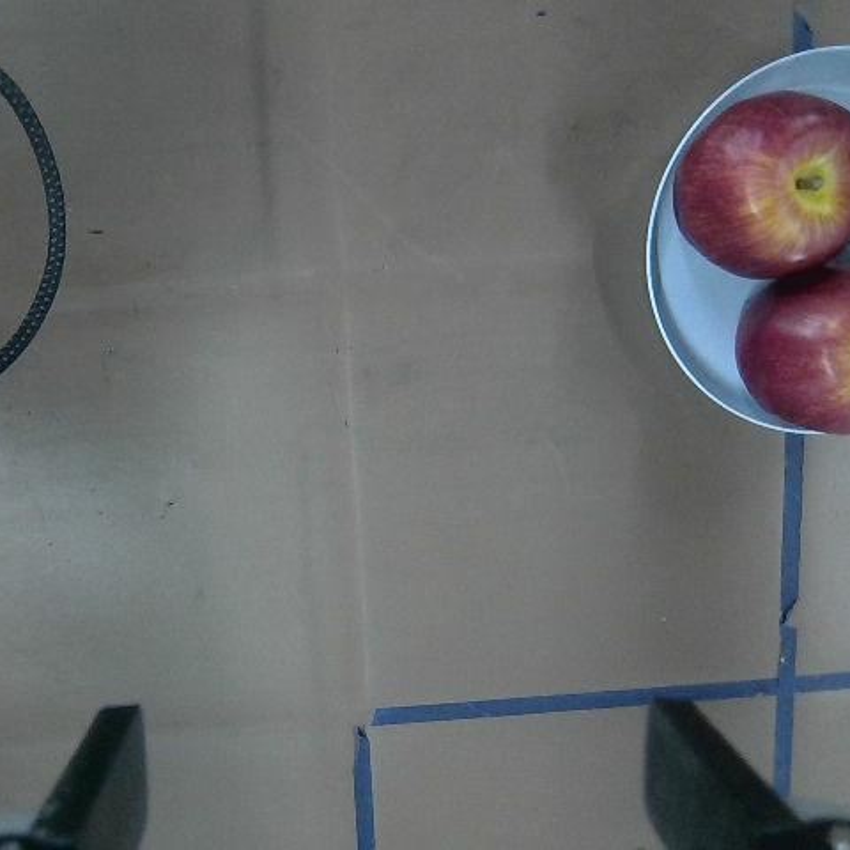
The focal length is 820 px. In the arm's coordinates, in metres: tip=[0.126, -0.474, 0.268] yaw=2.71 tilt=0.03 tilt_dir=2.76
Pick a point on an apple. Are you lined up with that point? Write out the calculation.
Apple: at (776, 185)
Spot straight below the gripper: (343, 485)
Error right in the picture ≈ 0.179 m
Error up in the picture ≈ 0.134 m
Picture right, in the arm's axes = (cos(yaw), sin(yaw)) = (cos(2.71), sin(2.71)) = (-0.908, 0.418)
Picture up, in the arm's axes = (-sin(yaw), cos(yaw)) = (-0.418, -0.908)
Move = error right × picture right + error up × picture up = 0.179 × (-0.908, 0.418) + 0.134 × (-0.418, -0.908) = (-0.219, -0.047) m
Target = tip + move = (0.126, -0.474) + (-0.219, -0.047) = (-0.093, -0.521) m
Distance to move = √((-0.219)² + (-0.047)²) = 0.224 m
Lined up (within 0.02 m)? 0.224 ≥ 0.02, so no
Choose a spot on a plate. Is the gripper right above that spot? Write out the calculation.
Plate: at (698, 300)
Spot straight below the gripper: (343, 485)
Error right in the picture ≈ 0.177 m
Error up in the picture ≈ 0.091 m
Picture right, in the arm's axes = (cos(yaw), sin(yaw)) = (cos(2.71), sin(2.71)) = (-0.908, 0.418)
Picture up, in the arm's axes = (-sin(yaw), cos(yaw)) = (-0.418, -0.908)
Move = error right × picture right + error up × picture up = 0.177 × (-0.908, 0.418) + 0.091 × (-0.418, -0.908) = (-0.199, -0.009) m
Target = tip + move = (0.126, -0.474) + (-0.199, -0.009) = (-0.073, -0.483) m
Distance to move = √((-0.199)² + (-0.009)²) = 0.199 m
Lined up (within 0.02 m)? 0.199 ≥ 0.02, so no
